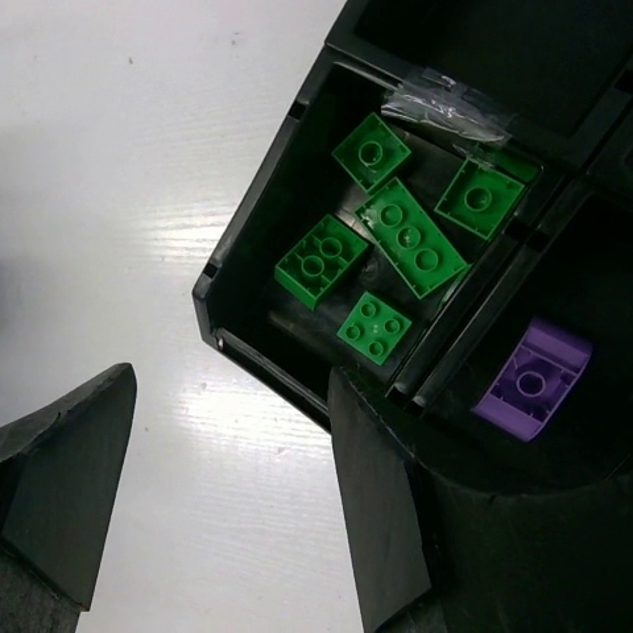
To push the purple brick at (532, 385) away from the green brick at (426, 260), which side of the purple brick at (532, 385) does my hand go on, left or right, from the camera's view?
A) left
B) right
A) left

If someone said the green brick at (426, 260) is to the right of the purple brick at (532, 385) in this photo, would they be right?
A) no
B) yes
A) no

